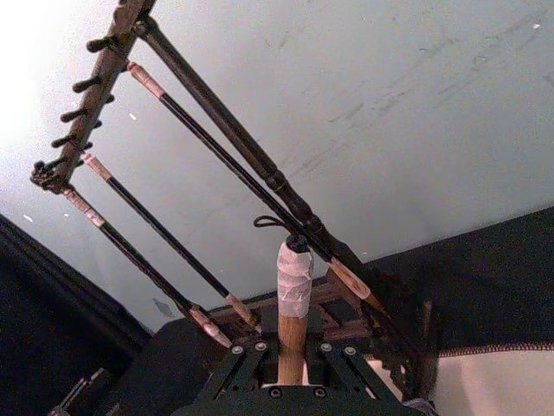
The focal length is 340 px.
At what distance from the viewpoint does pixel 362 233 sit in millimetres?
445

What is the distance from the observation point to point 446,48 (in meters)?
0.280

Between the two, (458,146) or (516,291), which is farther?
(458,146)

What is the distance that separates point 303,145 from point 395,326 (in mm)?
225

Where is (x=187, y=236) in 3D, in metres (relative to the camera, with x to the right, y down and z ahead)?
(-0.161, 0.051, 0.628)

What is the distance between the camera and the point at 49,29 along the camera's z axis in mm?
448

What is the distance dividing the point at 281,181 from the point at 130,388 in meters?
0.754

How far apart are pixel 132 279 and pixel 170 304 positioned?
11.5 cm

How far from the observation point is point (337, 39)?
310 mm

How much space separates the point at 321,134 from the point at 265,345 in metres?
0.283

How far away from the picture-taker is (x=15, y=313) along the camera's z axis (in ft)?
2.965

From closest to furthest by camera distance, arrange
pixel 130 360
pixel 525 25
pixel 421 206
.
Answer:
1. pixel 525 25
2. pixel 421 206
3. pixel 130 360

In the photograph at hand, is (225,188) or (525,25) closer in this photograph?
(525,25)

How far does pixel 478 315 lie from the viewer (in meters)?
0.283

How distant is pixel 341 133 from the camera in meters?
0.368

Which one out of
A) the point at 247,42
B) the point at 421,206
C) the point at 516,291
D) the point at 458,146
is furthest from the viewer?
the point at 421,206

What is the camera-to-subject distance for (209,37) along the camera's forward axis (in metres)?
0.362

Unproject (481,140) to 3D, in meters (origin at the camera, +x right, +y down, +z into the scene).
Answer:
(0.192, -0.063, 0.313)

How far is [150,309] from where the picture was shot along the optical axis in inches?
37.28

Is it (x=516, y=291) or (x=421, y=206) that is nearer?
(x=516, y=291)

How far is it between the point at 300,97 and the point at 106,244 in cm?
64.7

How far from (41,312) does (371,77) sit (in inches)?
41.13

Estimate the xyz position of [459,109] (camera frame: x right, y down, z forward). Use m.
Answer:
(0.166, -0.089, 0.305)
